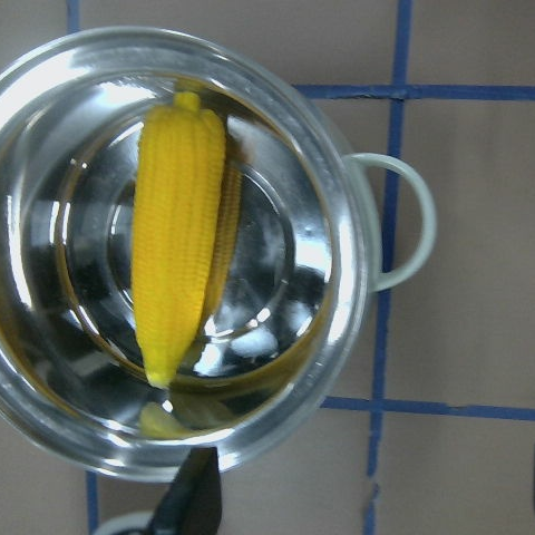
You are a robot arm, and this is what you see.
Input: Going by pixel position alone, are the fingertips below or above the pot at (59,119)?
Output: The fingertips appear below the pot at (59,119) in the photo.
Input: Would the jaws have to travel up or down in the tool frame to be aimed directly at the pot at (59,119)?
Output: Go up.
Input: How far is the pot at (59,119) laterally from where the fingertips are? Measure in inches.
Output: 6.7 inches to the left, roughly.
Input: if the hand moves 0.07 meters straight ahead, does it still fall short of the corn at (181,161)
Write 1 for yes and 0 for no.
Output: 1
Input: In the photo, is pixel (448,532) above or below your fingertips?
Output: Pixel (448,532) appears below the fingertips in the photo.
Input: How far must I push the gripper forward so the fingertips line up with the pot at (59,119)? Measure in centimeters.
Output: Roughly 14.3 centimeters ahead of the tips.
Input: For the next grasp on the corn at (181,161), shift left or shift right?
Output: From what I can see, left.
